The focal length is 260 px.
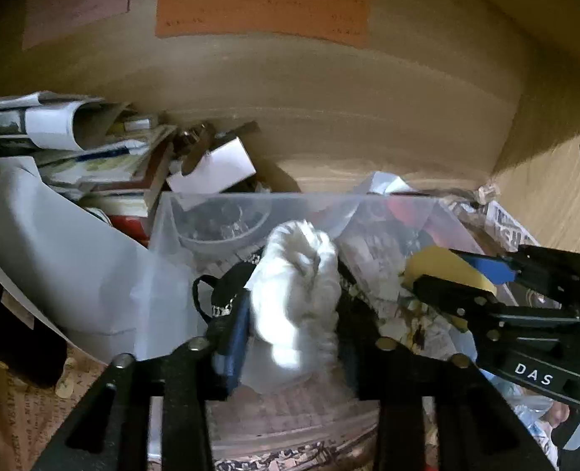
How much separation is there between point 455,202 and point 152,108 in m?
0.466

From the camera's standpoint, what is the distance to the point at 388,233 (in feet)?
0.946

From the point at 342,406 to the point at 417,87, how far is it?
1.095 feet

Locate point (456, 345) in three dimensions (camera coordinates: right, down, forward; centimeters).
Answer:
(15.6, 10.5, 18.9)

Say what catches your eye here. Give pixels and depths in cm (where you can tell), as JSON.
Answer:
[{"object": "clear plastic bin", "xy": [209, 203]}, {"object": "white drawstring cloth pouch", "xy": [297, 291], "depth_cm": 10.7}]

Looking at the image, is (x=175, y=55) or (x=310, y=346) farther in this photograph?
(x=175, y=55)

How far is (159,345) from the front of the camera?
105 mm

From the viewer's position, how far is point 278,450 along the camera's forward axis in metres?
0.123

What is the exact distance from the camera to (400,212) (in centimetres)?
24.3

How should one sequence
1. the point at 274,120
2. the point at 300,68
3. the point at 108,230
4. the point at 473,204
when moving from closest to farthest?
the point at 108,230, the point at 300,68, the point at 274,120, the point at 473,204

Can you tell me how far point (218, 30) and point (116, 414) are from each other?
27.0cm

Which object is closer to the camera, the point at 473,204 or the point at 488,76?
the point at 488,76

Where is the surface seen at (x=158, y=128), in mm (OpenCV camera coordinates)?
(-114, -92, 187)

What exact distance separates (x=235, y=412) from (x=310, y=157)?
0.267 metres

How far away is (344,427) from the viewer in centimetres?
13.7

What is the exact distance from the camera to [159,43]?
0.549 ft

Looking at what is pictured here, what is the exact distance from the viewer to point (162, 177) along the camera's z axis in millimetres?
188

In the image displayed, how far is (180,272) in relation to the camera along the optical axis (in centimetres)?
17.6
